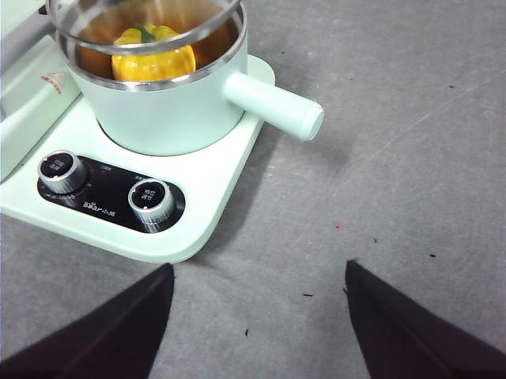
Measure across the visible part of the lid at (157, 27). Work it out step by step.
Actual span ≈ 13.2 cm
Edges: (56, 27), (218, 27)
Span in pixels = 218 - 56 = 162 px
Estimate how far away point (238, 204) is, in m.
0.37
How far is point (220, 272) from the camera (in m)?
0.33
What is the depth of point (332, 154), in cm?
40.6
